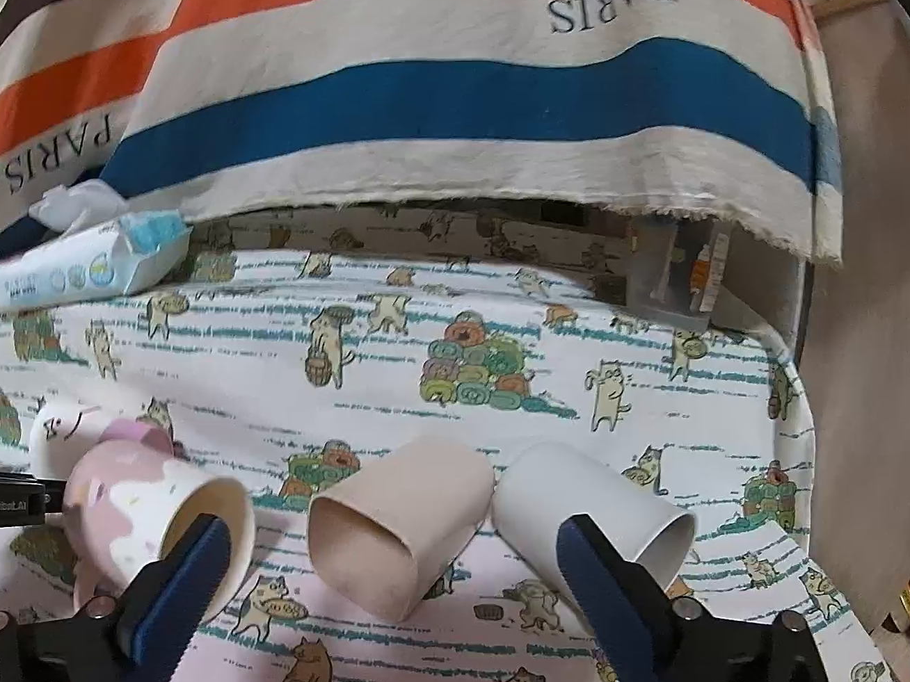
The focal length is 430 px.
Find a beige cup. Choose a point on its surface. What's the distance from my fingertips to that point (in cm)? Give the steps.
Where the fingertips would meet: at (398, 515), depth ≈ 12.9 cm
Beige cup: at (392, 525), depth ≈ 18.4 cm
Ahead = object depth − fingertip depth = 18.4 − 12.9 = 5.5 cm
Right of the fingertips ≈ -0.2 cm
Down from the fingertips ≈ 2.0 cm
Total distance = √(ahead² + right² + down²) = √(5.5² + (-0.2)² + 2.0²) = 5.9 cm
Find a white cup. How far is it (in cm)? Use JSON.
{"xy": [550, 485], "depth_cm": 23.1}
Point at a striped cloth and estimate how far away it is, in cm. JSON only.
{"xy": [213, 71], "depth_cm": 25.0}
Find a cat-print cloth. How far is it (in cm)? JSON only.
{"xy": [287, 366], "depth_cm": 28.5}
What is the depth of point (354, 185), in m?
0.29
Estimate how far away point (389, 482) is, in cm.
22.1
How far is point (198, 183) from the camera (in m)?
0.32
